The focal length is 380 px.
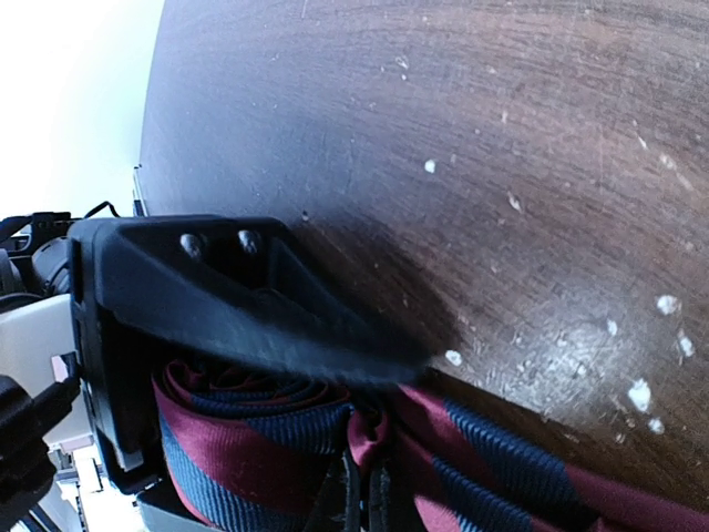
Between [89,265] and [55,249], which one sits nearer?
[89,265]

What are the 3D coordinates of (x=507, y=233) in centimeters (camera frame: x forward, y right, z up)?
(6.6, 2.7, 0.6)

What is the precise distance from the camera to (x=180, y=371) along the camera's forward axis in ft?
0.32

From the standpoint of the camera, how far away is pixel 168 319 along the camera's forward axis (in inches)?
3.02

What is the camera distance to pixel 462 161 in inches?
2.85

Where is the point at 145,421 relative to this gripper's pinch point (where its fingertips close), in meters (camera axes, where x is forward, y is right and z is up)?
(0.004, -0.068, 0.006)

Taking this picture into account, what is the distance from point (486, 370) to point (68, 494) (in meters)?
4.01

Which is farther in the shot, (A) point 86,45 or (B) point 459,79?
(A) point 86,45

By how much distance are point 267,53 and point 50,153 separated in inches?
23.38

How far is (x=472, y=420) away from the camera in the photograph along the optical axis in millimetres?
71

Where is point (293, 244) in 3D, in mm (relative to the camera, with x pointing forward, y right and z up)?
(118, -21, 6)

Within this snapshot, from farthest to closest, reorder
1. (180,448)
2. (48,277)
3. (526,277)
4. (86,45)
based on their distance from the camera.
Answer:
(86,45)
(48,277)
(180,448)
(526,277)

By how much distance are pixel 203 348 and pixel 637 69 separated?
0.10 metres

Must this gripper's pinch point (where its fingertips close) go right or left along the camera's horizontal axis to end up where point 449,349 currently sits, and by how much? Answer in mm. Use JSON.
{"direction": "right", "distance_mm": 18}

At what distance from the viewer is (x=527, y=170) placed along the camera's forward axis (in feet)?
0.20

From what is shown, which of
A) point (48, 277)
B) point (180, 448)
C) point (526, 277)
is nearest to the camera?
point (526, 277)

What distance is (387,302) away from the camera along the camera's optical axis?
3.67 inches

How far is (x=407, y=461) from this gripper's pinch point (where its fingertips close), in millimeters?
17

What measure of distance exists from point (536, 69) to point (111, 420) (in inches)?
5.44

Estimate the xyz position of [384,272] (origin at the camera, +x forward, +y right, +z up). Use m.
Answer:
(0.093, 0.006, -0.002)

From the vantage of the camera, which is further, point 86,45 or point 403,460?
point 86,45

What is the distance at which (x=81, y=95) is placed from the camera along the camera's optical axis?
0.45 metres

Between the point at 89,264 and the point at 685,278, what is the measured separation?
0.431 feet

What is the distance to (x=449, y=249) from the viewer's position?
0.254 ft

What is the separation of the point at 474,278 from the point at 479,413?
0.03m

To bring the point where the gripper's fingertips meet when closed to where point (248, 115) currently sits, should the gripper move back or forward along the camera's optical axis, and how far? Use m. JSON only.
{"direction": "forward", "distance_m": 0.061}

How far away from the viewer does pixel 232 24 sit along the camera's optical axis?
0.567ft
